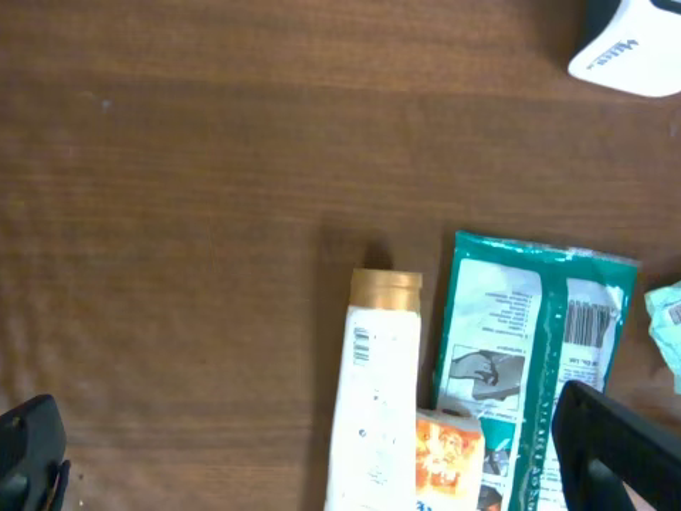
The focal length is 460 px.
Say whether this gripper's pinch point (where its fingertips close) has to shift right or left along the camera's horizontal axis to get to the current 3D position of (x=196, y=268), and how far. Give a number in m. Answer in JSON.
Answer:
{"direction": "left", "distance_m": 0.095}

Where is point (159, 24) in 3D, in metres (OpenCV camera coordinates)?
(-0.131, -0.167, 0.322)

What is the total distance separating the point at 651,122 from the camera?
0.384 metres

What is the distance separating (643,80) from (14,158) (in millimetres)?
460

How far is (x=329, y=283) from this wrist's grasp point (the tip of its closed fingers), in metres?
0.247

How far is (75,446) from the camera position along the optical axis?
31.0cm

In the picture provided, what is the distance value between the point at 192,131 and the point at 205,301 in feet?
0.406

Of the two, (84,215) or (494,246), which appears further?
(494,246)

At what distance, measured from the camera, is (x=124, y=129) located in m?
0.317

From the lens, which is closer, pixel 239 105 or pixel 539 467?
pixel 539 467

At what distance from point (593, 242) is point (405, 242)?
0.493ft

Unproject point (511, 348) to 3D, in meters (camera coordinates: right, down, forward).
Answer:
(0.121, 0.067, 0.342)

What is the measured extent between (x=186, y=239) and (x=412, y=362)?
0.178 meters

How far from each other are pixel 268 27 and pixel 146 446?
0.317 metres

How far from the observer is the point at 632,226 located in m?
0.380

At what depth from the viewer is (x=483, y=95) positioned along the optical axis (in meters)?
0.361

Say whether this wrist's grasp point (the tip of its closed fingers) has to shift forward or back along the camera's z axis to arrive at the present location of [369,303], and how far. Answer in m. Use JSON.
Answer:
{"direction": "forward", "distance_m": 0.208}

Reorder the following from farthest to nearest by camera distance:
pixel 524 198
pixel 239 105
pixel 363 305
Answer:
pixel 524 198, pixel 239 105, pixel 363 305

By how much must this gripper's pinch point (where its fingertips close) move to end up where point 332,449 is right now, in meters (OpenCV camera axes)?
(0.004, 0.101, 0.226)

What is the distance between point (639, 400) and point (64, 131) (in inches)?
18.91

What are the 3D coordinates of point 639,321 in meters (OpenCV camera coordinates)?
(0.233, 0.052, 0.381)

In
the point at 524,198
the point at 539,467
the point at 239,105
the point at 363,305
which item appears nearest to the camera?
the point at 539,467

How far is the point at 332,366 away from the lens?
34.1 cm

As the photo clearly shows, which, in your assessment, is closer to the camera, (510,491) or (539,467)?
(539,467)

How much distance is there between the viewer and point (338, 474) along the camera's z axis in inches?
12.44

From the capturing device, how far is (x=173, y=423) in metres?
0.321

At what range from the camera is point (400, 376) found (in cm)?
30.0
